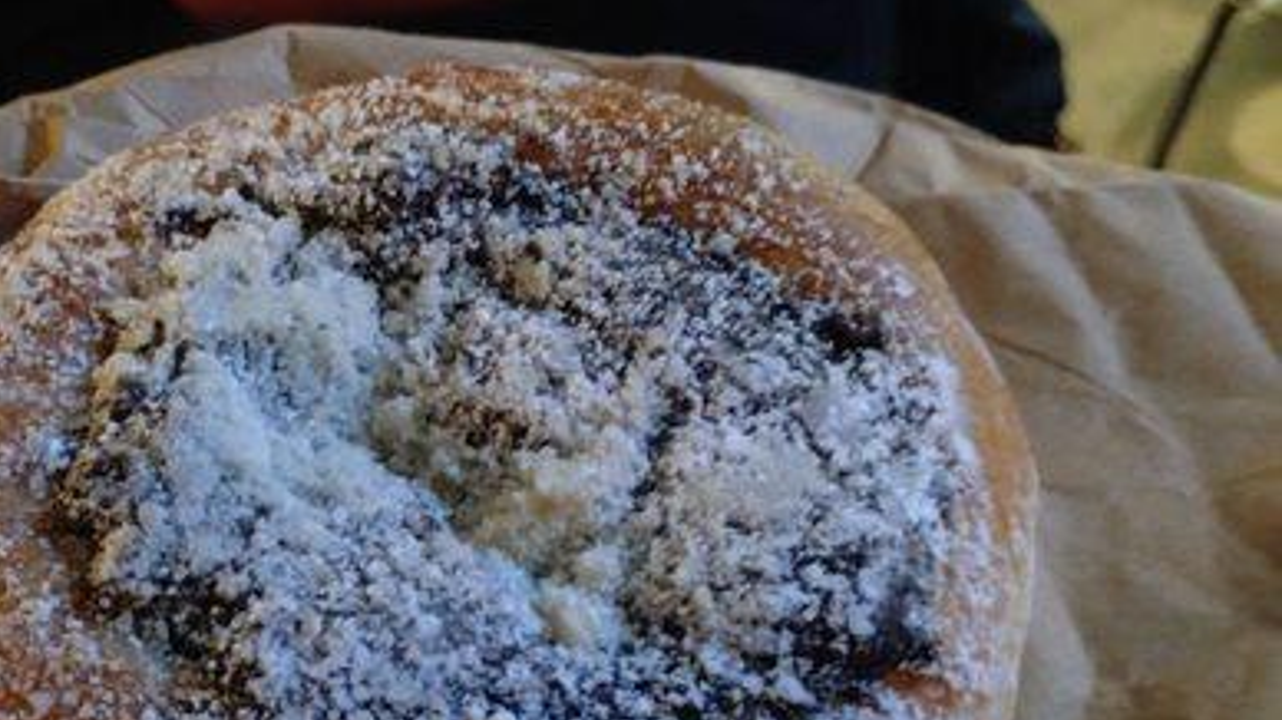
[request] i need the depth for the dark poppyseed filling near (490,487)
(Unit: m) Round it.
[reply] Around 0.27 metres
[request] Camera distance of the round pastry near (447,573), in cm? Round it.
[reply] Around 26 centimetres
